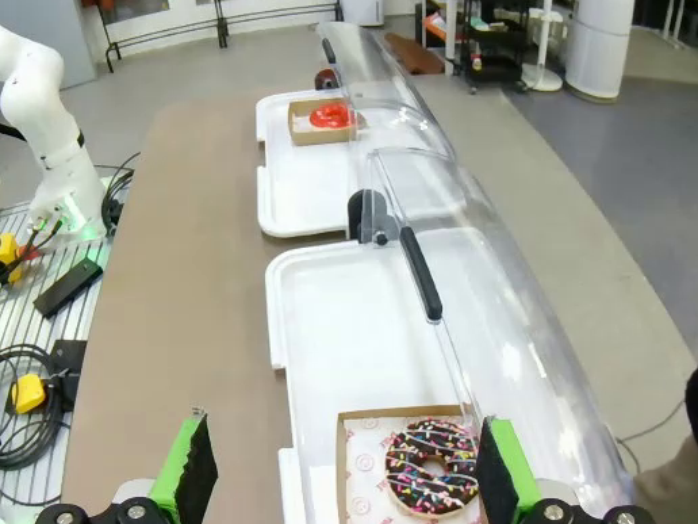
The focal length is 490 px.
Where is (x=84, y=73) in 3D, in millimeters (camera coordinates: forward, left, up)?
(3405, 2125, 1573)

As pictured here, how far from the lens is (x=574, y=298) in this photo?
1751mm

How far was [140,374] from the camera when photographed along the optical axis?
54.6cm

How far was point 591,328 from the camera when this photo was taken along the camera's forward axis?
1651mm

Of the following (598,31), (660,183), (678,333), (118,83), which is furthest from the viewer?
(118,83)

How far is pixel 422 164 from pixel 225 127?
0.582 m

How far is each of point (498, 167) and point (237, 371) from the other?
2087 mm

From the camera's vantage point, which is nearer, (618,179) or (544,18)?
(618,179)

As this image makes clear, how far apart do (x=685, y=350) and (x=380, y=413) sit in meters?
1.670

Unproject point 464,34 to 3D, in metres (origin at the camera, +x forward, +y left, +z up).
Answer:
(2.809, -0.735, 1.428)

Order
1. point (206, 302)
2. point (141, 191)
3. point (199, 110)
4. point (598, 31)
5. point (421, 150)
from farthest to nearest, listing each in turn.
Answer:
point (598, 31) > point (199, 110) > point (141, 191) > point (206, 302) > point (421, 150)

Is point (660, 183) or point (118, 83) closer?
point (660, 183)

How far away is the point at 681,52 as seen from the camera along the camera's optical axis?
392.8 cm

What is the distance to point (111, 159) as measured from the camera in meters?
2.511

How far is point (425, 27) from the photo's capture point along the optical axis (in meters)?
3.228

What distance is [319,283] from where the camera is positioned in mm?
628

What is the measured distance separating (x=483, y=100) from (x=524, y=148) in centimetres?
56.2

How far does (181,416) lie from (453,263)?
33.7 centimetres

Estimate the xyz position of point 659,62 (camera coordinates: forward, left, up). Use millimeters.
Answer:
(3594, -2839, 1841)

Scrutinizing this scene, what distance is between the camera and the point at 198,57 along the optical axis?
353.8 cm

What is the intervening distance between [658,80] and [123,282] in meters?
4.166

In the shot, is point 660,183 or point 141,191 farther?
point 660,183

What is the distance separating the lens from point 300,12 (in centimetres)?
386.0
